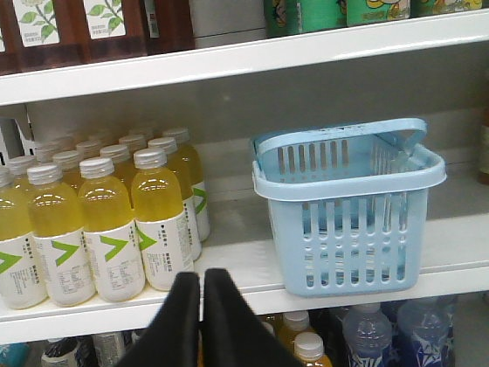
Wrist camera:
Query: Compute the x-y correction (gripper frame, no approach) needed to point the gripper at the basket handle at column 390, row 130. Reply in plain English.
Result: Aligning the claw with the basket handle at column 390, row 130 in the gripper's frame takes 19.7 cm right and 2.9 cm down.
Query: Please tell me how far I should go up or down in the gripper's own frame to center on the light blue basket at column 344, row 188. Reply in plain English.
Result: In the gripper's own frame, the vertical correction needed to align with the light blue basket at column 344, row 188 is 8.3 cm down.
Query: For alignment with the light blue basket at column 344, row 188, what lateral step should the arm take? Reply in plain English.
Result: For the light blue basket at column 344, row 188: 15.1 cm right.
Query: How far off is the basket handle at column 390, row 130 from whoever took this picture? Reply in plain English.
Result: Maybe 43.3 cm.
